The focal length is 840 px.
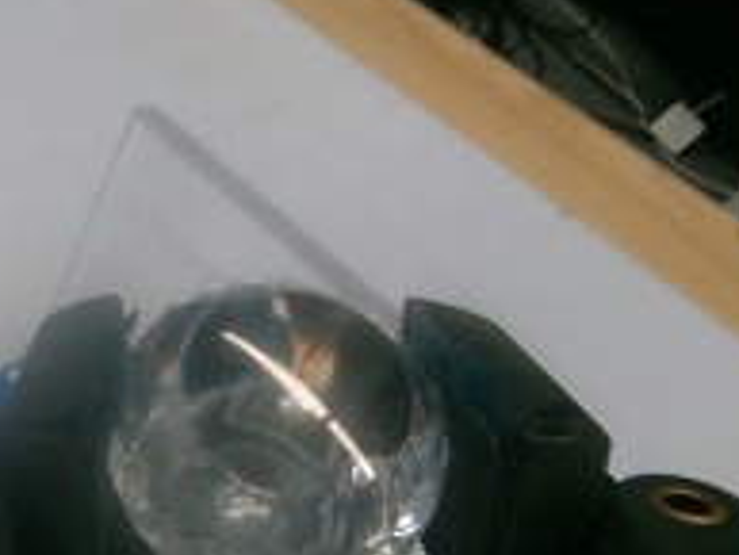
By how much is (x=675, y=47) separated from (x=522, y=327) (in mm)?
1661

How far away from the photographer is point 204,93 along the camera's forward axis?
0.36 meters

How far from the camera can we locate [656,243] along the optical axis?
411 millimetres

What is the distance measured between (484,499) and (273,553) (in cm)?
2.1

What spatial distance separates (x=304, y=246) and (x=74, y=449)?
9.94 inches

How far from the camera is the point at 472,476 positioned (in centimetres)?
8.6

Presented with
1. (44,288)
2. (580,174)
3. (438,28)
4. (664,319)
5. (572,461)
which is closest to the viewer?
(572,461)

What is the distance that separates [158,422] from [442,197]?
0.946 ft

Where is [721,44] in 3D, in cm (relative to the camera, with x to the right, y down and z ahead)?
(63.5, -42.9, 175.2)

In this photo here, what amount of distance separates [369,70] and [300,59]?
33 mm

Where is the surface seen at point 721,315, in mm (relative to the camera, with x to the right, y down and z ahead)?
(145, 18, 390)

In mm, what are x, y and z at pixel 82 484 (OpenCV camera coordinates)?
(-26, 19, 73)

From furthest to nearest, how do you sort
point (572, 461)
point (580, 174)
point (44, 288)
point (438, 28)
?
1. point (438, 28)
2. point (580, 174)
3. point (44, 288)
4. point (572, 461)

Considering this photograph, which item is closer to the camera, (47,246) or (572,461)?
(572,461)

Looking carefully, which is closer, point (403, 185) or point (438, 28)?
point (403, 185)

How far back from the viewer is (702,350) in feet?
1.14

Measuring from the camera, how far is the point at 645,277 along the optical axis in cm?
36.7

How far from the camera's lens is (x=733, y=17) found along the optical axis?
1.72 metres

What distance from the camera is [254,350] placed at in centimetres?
8.9

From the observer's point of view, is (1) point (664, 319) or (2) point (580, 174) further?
(2) point (580, 174)

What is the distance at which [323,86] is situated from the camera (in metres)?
0.39

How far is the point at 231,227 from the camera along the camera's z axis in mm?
318

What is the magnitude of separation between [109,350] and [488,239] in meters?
0.28
